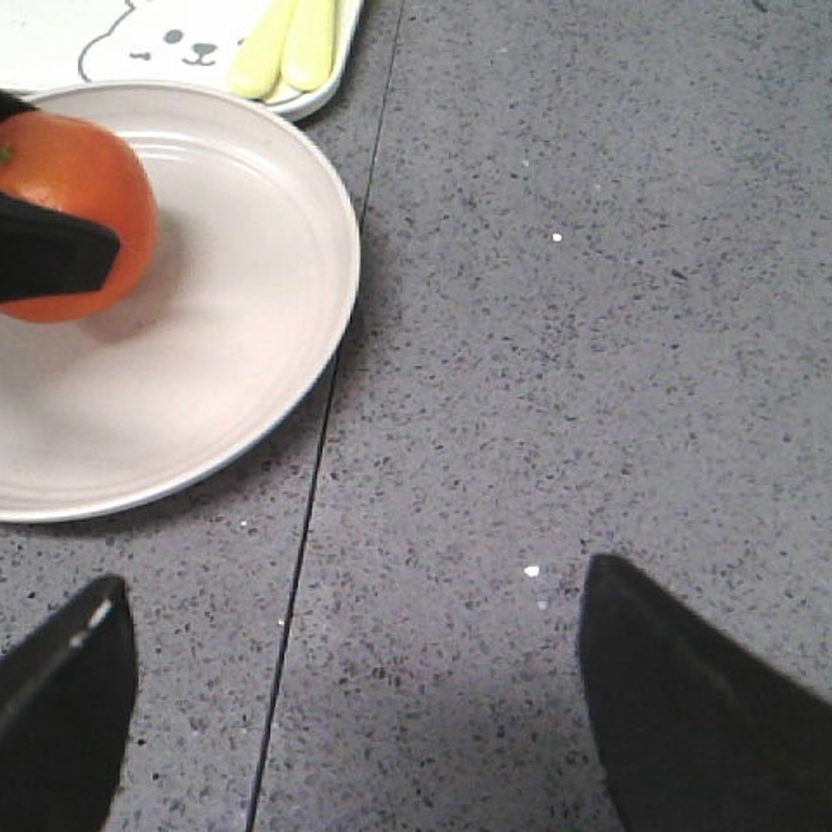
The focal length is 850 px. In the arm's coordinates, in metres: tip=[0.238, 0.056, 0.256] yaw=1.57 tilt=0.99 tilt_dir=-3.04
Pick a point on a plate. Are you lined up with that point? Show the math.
Plate: pixel (201, 399)
Spot straight below the gripper: (450, 807)
Error right in the image ≈ -0.074 m
Error up in the image ≈ 0.133 m
Image right, in the arm's axes = (cos(yaw), sin(yaw)) = (cos(1.57), sin(1.57)) = (0.001, 1.000)
Image up, in the arm's axes = (-sin(yaw), cos(yaw)) = (-1.000, 0.001)
Move = error right · image right + error up · image up = -0.074 · (0.001, 1.000) + 0.133 · (-1.000, 0.001) = (-0.133, -0.074) m
New position = tip + move = (0.238, 0.056) + (-0.133, -0.074) = (0.105, -0.018) m
Length of the move = √((-0.133)² + (-0.074)²) = 0.152 m
Lined up (within 0.02 m)? 0.152 ≥ 0.02, so no
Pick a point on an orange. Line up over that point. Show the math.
Orange: pixel (80, 198)
Spot straight below the gripper: (450, 807)
Error right in the image ≈ -0.098 m
Error up in the image ≈ 0.175 m
Image right, in the arm's axes = (cos(yaw), sin(yaw)) = (cos(1.57), sin(1.57)) = (0.001, 1.000)
Image up, in the arm's axes = (-sin(yaw), cos(yaw)) = (-1.000, 0.001)
Move = error right · image right + error up · image up = -0.098 · (0.001, 1.000) + 0.175 · (-1.000, 0.001) = (-0.175, -0.098) m
New position = tip + move = (0.238, 0.056) + (-0.175, -0.098) = (0.063, -0.042) m
Length of the move = √((-0.175)² + (-0.098)²) = 0.201 m
Lined up to begin with (within 0.02 m)? 0.201 ≥ 0.02, so no
